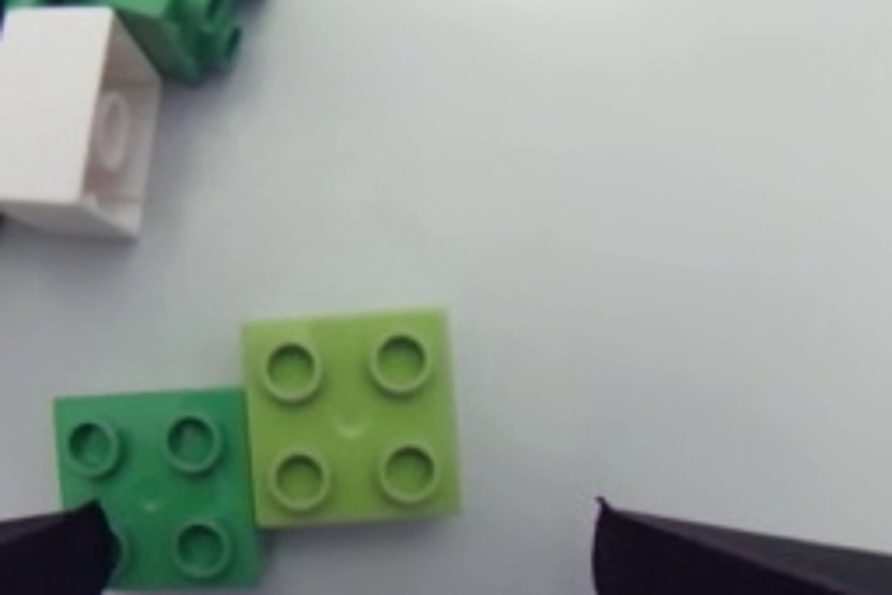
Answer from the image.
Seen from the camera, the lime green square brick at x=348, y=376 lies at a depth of 4.7 inches.
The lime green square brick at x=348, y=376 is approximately 1.2 inches in width.
